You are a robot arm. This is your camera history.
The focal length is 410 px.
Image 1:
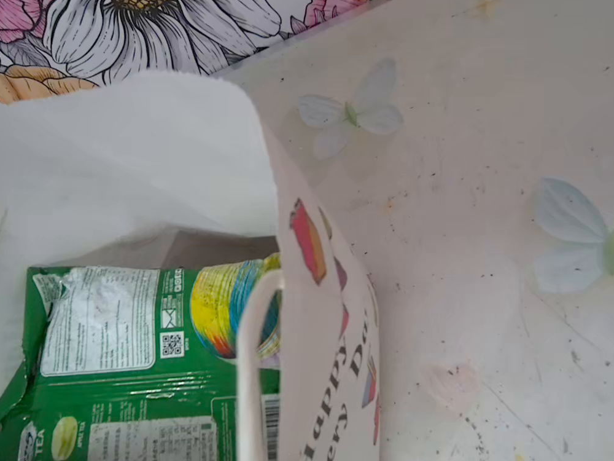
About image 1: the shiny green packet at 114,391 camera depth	7.4 inches
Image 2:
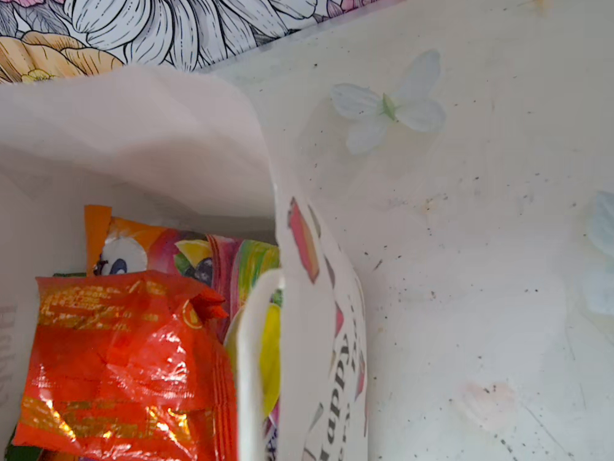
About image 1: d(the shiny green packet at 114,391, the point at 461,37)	15.7 inches
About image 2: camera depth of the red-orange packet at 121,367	6.0 inches
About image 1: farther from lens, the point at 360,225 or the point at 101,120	the point at 360,225
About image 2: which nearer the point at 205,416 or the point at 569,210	the point at 205,416
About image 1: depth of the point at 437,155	14.6 inches
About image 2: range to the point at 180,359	5.9 inches
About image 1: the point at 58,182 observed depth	7.0 inches
